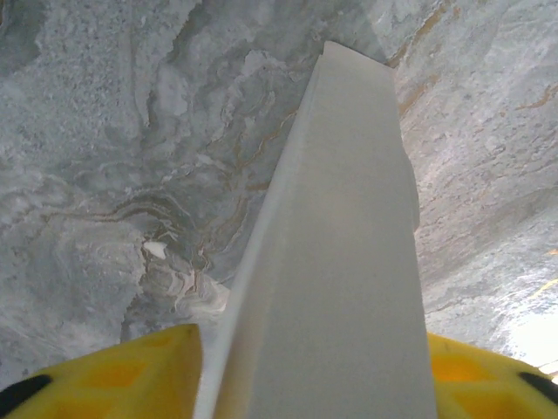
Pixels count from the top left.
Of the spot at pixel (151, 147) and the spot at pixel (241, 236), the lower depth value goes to the spot at pixel (151, 147).
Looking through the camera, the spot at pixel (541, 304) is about 0.200 m away.
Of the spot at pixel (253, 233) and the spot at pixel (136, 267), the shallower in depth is the spot at pixel (253, 233).
